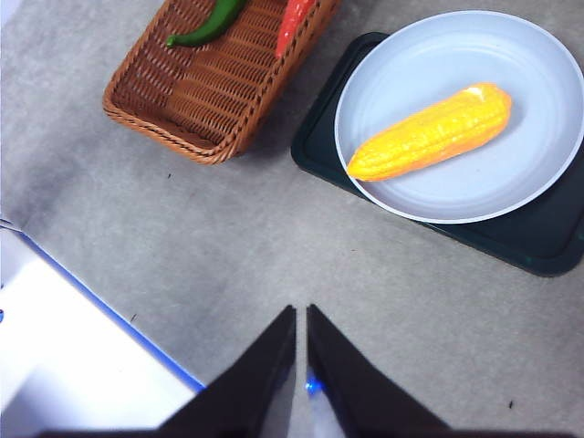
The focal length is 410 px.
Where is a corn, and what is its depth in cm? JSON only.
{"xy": [429, 134], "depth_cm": 32.7}
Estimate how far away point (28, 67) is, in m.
0.630
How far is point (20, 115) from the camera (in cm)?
59.8
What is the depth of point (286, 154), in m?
0.424
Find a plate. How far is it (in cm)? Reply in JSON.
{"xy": [474, 187], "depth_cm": 34.4}
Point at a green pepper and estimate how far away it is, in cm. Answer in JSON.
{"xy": [203, 27], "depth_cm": 46.7}
